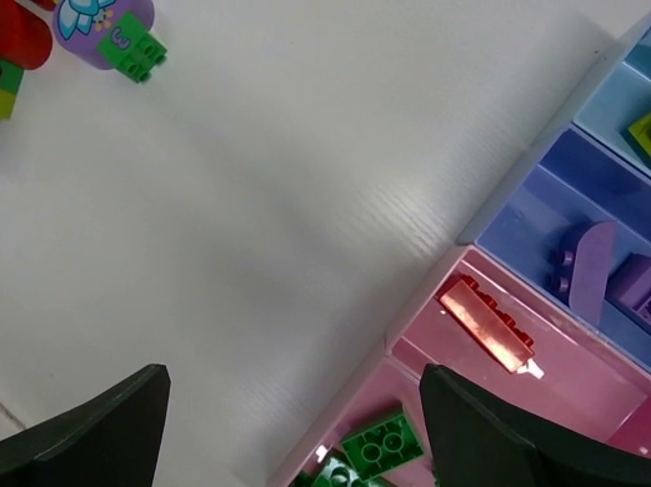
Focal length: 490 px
Operator: In this wrist-cam shot, is the large green lego brick at (386, 443) on the left or the right side of the fingers?
Robot: Right.
Operator: Given the gripper's current pointing direction, how far ahead of the fingertips is the pink tray at (589, 390)? No need to be exact.
Robot: Roughly 8 cm.
Operator: Should the end effector go left or right so it's aligned with the pink tray at (589, 390)?
Robot: Right.
Operator: Tell me how much farther the gripper must advance to line up with the large green lego brick at (386, 443). No need to be exact.
Robot: Roughly 6 cm.
